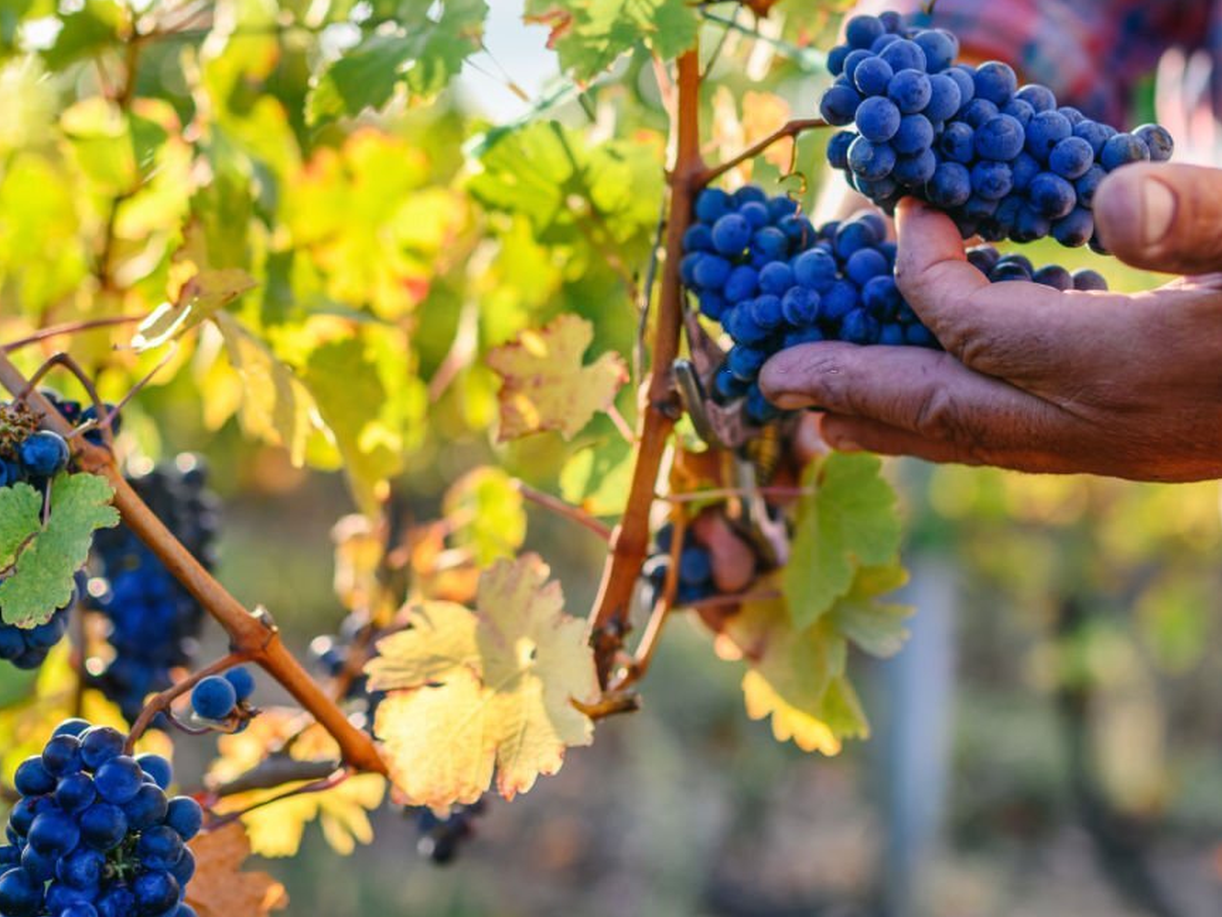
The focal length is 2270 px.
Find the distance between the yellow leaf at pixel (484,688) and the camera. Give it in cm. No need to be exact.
around 72 centimeters
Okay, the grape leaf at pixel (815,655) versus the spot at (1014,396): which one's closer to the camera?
the spot at (1014,396)
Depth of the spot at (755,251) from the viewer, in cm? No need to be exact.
around 74 centimeters
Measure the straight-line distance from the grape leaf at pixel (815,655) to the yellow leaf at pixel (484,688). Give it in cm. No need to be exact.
around 14 centimeters
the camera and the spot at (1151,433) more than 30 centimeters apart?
yes
